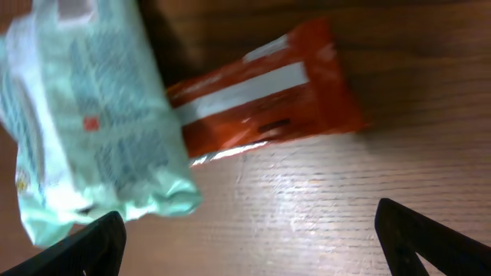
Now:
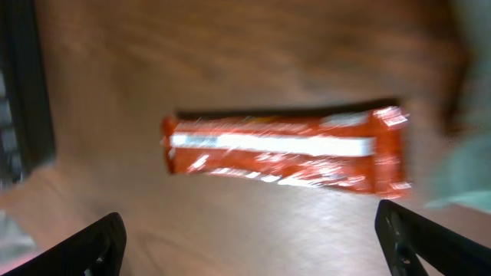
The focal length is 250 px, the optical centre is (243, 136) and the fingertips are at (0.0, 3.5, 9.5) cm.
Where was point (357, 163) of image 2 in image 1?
[298, 97]
